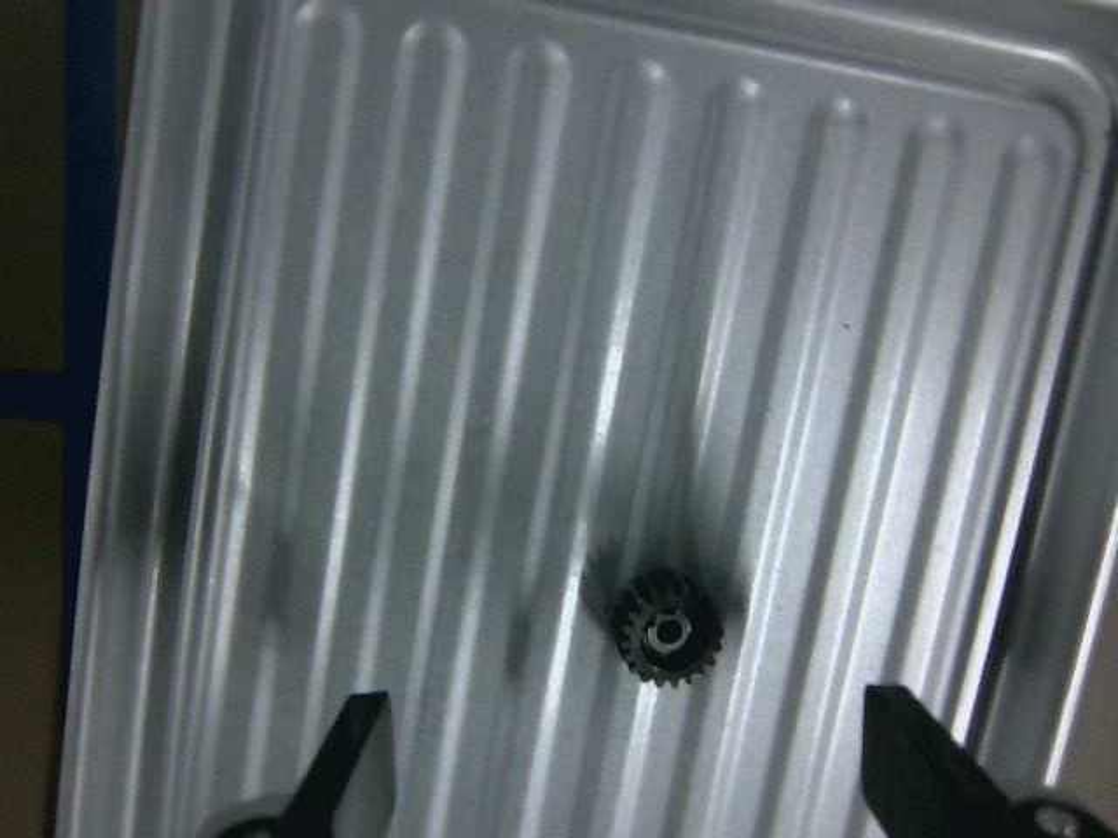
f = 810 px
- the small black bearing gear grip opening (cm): 2.2
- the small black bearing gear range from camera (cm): 16.6
